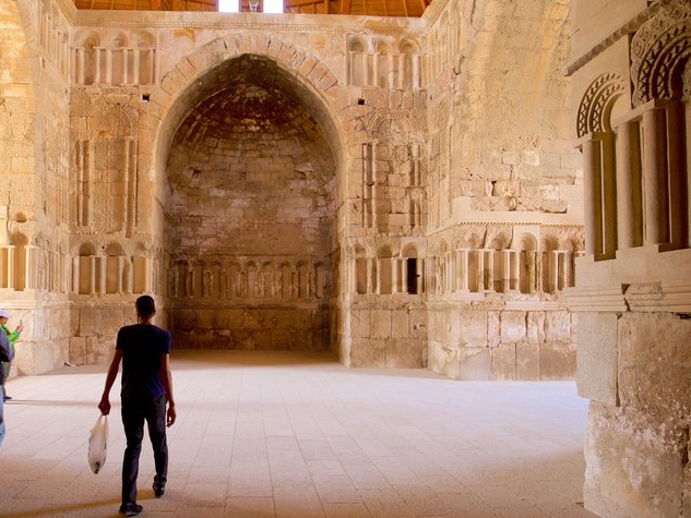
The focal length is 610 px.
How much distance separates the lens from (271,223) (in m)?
18.5

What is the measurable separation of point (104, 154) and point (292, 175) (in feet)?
21.0

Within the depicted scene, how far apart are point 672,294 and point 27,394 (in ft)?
29.3

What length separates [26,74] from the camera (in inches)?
442

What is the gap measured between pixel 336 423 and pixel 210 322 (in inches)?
435

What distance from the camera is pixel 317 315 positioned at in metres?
18.4

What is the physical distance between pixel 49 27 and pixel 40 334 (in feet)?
21.1

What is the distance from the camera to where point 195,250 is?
59.1 feet

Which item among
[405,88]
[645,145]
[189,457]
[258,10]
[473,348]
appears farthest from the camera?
[258,10]

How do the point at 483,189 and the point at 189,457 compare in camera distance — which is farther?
the point at 483,189

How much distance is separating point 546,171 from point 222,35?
7.86 m

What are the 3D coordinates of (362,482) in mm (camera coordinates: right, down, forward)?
(134, 1879, 5116)

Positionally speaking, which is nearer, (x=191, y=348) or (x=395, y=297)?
(x=395, y=297)

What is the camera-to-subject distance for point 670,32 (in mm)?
4210

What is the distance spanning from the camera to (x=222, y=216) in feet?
59.9

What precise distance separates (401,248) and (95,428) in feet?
35.5

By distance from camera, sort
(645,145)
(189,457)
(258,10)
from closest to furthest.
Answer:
(645,145)
(189,457)
(258,10)

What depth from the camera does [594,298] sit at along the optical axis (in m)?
4.80

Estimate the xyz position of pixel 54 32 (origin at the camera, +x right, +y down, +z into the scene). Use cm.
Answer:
(-628, -490, 1247)

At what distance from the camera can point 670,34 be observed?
13.8ft

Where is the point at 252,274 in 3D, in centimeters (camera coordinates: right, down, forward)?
(-286, 47, 1828)

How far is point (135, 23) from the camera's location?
13743 millimetres

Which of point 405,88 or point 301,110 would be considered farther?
point 301,110
